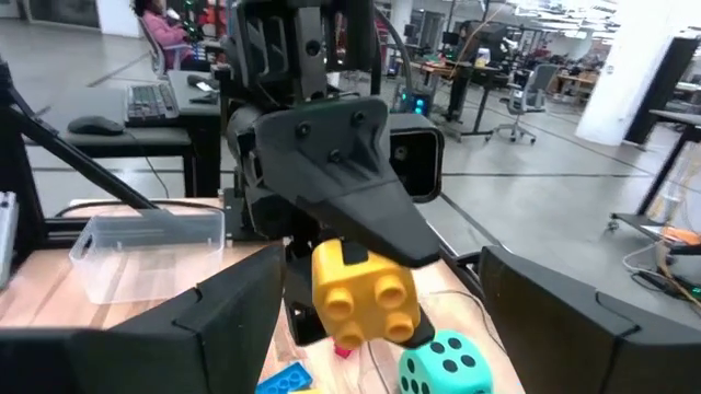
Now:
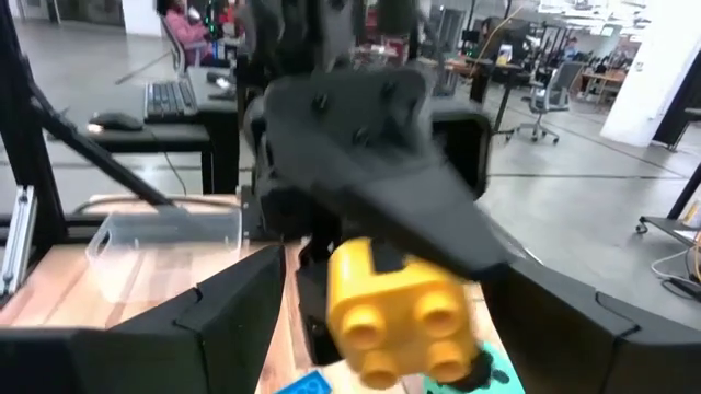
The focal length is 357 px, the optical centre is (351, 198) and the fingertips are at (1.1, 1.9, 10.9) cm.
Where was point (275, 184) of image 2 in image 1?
[263, 193]
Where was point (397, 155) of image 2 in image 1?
[362, 173]
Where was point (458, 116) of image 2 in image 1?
[415, 131]
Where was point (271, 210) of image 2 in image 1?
[258, 215]
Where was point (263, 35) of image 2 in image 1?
[251, 68]
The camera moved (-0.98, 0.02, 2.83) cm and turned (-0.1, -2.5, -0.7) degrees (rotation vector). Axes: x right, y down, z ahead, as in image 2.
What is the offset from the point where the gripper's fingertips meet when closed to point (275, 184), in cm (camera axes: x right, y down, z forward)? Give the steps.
Match in image 1: (263, 193)
Lens distortion: small
With the camera's turn undone = (263, 193) rotated by (0.1, 2.5, 0.7) degrees = (279, 191)
Disparity in y = 191 - 184 = 7 px, too small to triangulate
Depth ≈ 15.0 cm
Right of the camera = (x - centre x) · depth / focal length = (275 - 351) · 15.0 / 357 = -3.2 cm
Down from the camera = (y - centre y) · depth / focal length = (184 - 198) · 15.0 / 357 = -0.6 cm
From the fingertips = (right, down, depth) - fingertips = (-3.2, -0.6, 15.0) - (1.1, 1.9, 10.9) = (-4.3, -2.5, 4.1) cm
Would the fingertips close on that exact spot? no
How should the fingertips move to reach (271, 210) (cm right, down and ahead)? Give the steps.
Match in image 1: (258, 215)
Lens distortion: small
With the camera's turn undone = (258, 215) rotated by (0.1, 2.5, 0.7) degrees = (274, 213)
Disparity in x = 274 - 271 = 3 px, too small to triangulate
Depth ≈ 15.2 cm
Right of the camera = (x - centre x) · depth / focal length = (271 - 351) · 15.2 / 357 = -3.4 cm
Down from the camera = (y - centre y) · depth / focal length = (210 - 198) · 15.2 / 357 = 0.5 cm
From the fingertips = (right, down, depth) - fingertips = (-3.4, 0.5, 15.2) - (1.1, 1.9, 10.9) = (-4.5, -1.4, 4.3) cm
Would the fingertips close on that exact spot? no
